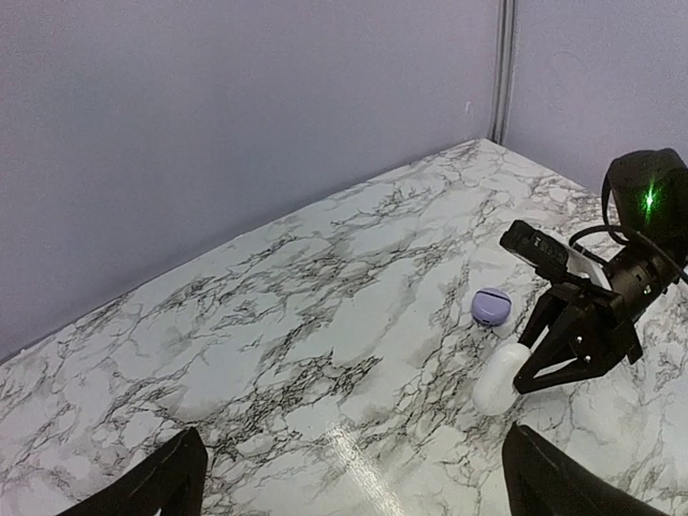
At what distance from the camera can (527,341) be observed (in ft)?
0.933

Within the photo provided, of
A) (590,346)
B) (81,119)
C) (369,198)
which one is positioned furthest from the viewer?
(369,198)

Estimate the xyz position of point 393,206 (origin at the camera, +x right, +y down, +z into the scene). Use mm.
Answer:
(73, -98, 602)

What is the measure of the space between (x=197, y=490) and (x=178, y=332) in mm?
400

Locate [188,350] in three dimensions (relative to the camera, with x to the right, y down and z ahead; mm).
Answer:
(-203, 107, 418)

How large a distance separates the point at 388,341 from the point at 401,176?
0.368m

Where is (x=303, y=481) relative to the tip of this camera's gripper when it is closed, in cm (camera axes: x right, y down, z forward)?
(-4.5, 14.9, 20.6)

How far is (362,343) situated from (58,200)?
18.02 inches

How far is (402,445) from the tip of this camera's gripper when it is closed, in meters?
0.261

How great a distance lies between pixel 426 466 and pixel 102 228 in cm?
52.0

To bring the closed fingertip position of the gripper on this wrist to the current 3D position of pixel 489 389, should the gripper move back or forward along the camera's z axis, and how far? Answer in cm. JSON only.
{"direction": "forward", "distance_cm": 17.7}

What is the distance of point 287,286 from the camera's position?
488 millimetres

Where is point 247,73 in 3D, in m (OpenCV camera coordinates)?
(-0.146, -0.273, 0.454)

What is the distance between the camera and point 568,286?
0.903ft

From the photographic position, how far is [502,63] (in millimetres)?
688

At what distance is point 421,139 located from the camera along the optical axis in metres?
0.704

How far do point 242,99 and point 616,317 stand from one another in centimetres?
51.6

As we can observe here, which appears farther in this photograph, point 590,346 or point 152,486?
point 590,346

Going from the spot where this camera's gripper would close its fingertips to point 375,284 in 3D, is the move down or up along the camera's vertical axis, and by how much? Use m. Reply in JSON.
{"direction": "up", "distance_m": 0.028}

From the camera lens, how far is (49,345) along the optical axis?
42.9cm

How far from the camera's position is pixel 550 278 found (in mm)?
251

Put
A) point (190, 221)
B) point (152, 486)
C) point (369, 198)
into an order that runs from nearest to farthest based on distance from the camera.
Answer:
1. point (152, 486)
2. point (190, 221)
3. point (369, 198)

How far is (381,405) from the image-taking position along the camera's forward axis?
1.156 feet

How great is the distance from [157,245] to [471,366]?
479 mm

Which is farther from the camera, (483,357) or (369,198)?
(369,198)

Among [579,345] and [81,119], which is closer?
[579,345]

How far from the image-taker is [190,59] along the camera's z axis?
399 mm
